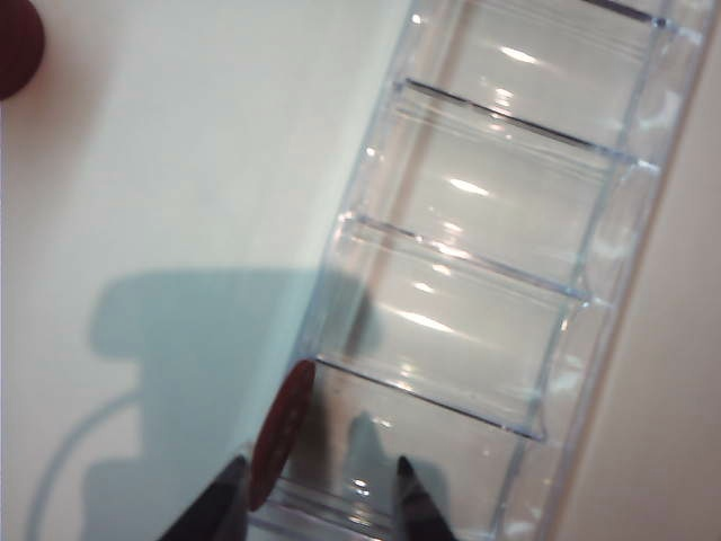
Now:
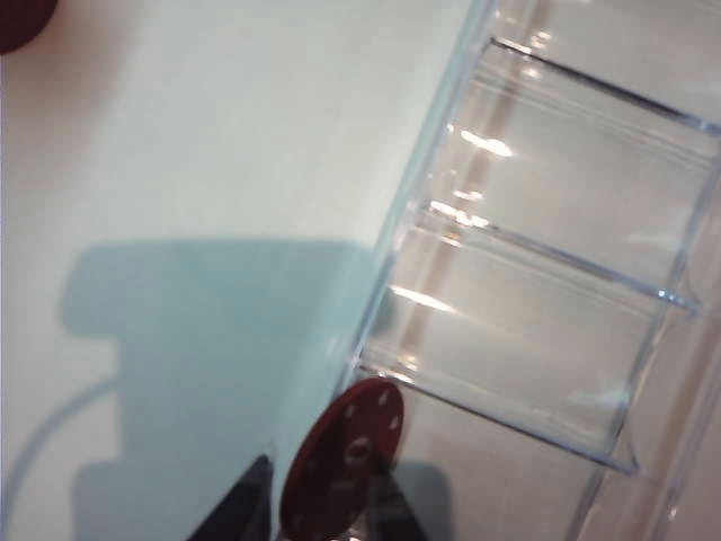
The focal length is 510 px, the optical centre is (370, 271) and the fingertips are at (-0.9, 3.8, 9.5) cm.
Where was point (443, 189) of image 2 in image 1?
[377, 207]
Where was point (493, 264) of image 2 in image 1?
[423, 267]
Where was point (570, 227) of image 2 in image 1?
[487, 234]
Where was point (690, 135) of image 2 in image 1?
[584, 153]
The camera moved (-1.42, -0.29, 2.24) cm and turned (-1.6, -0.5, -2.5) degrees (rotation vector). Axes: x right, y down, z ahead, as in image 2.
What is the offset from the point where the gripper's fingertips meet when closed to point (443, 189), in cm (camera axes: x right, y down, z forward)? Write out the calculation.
Match in image 1: (377, 207)
Lens distortion: small
Without the rotation = (377, 207) rotated by (1.6, 0.5, 2.5) degrees = (385, 193)
Disparity in x = 385 - 443 = -58 px
Pixels from centre = 385 - 370 = 15 px
Depth = (focal length * move right - pixels from centre * move ahead) / disparity = (510 * (-1.42) - 15 * 2.24) / (-58) = (-724.2 - 33.6) / (-58) = -757.8 / (-58) = 13.1 cm
Right of the camera = (x - centre x) * depth / focal length = (443 - 370) * 13.1 / 510 = 1.9 cm
Down from the camera = (y - centre y) * depth / focal length = (189 - 271) * 13.1 / 510 = -2.1 cm
Offset = (right, down, depth) - fingertips = (1.9, -2.1, 13.1) - (-0.9, 3.8, 9.5) = (2.8, -5.9, 3.6) cm
Between the fingers? no
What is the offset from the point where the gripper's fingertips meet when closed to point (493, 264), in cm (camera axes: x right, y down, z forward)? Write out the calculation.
Match in image 1: (423, 267)
Lens distortion: small
Without the rotation = (423, 267) rotated by (1.6, 0.5, 2.5) degrees = (428, 255)
Disparity in x = 428 - 493 = -65 px
Pixels from centre = 428 - 370 = 58 px
Depth = (focal length * move right - pixels from centre * move ahead) / disparity = (510 * (-1.42) - 58 * 2.24) / (-65) = (-724.2 - 129.92) / (-65) = -854.12 / (-65) = 13.1 cm
Right of the camera = (x - centre x) * depth / focal length = (493 - 370) * 13.1 / 510 = 3.2 cm
Down from the camera = (y - centre y) * depth / focal length = (264 - 271) * 13.1 / 510 = -0.2 cm
Offset = (right, down, depth) - fingertips = (3.2, -0.2, 13.1) - (-0.9, 3.8, 9.5) = (4.1, -4.0, 3.6) cm
Between the fingers? no
